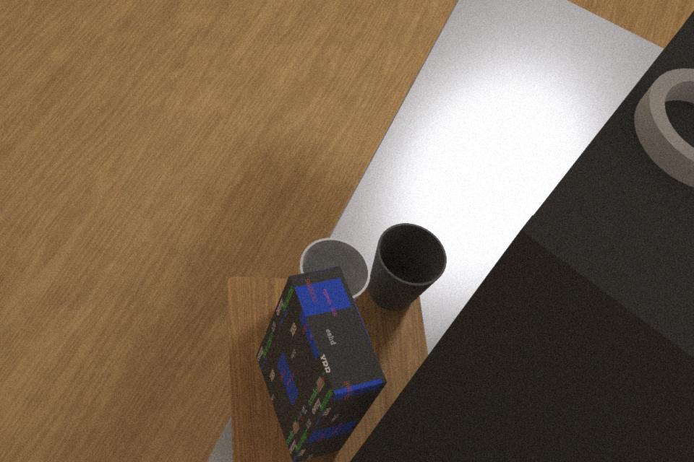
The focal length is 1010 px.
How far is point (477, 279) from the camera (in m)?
1.394
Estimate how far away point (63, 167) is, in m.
2.159
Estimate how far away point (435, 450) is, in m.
0.964
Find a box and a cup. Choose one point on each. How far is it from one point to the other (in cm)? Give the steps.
Box: at (319, 364), depth ≈ 104.5 cm
Cup: at (407, 263), depth ≈ 134.6 cm
Offset in the image plane ≈ 14.5 cm
Depth offset = 134.6 - 104.5 = 30.1 cm
Total distance = sqrt(offset in the image plane^2 + depth offset^2) = sqrt(14.5^2 + 30.1^2) = 33.4 cm
